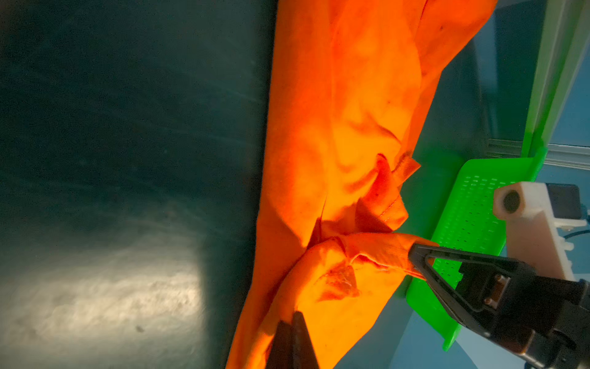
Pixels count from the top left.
Q1. Compute the depth of the green perforated basket in camera coordinates. [mm] Digits only.
A1. 360

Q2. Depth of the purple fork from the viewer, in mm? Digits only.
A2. Not found.

Q3. Tell me the distance between the camera and pixel x=463, y=111. [mm] Digits only.
A3. 325

